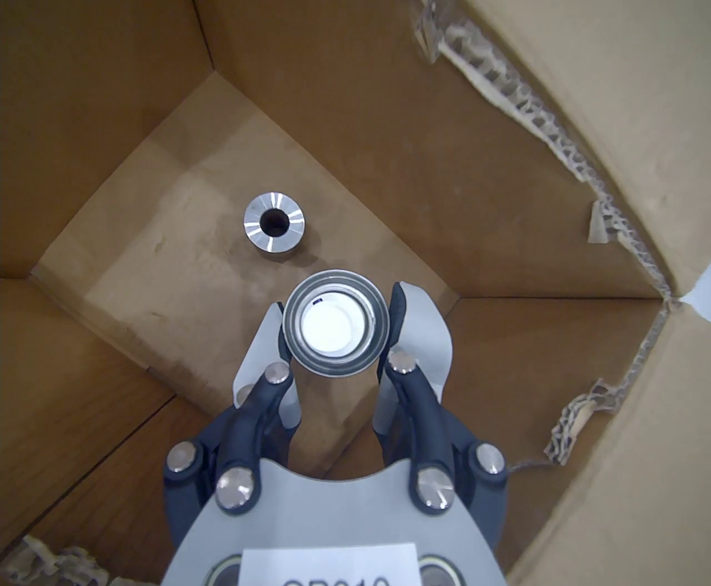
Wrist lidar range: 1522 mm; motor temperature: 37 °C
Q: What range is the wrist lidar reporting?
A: The wrist lidar is reporting a range of 1522 mm.
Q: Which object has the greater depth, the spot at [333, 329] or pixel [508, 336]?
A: Pixel [508, 336]
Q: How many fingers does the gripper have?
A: Two
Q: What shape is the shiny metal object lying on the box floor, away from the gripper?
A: A ring, round with a central hole
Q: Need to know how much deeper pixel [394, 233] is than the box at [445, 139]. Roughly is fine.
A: Roughly 12 centimeters
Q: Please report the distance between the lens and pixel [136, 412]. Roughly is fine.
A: Roughly 16 centimeters
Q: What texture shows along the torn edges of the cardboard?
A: Wavy corrugated ridges
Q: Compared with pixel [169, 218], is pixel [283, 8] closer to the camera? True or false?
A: True
